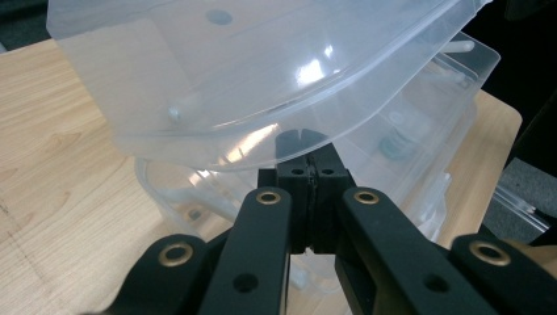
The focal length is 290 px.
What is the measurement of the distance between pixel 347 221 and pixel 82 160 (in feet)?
1.079

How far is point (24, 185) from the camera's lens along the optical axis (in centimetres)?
28.2

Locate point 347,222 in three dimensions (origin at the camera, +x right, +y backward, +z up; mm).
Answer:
(18, -75, -17)

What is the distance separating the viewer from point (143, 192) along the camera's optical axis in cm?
30.0

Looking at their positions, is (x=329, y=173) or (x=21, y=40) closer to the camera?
(x=329, y=173)

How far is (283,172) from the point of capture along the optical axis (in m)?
0.092

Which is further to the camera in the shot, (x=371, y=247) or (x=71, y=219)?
(x=71, y=219)

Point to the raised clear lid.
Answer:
(217, 79)

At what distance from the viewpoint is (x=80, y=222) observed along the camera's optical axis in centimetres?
27.2

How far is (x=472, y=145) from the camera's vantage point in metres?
0.428

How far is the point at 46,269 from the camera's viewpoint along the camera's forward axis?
0.804 feet

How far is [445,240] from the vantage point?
328mm

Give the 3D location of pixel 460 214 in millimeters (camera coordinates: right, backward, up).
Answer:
(226, -352, -71)

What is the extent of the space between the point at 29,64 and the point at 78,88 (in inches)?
3.05

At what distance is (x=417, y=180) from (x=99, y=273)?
0.367m

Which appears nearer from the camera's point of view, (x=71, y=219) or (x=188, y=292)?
(x=188, y=292)

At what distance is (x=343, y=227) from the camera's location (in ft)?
0.267

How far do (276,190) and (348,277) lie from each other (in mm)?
30
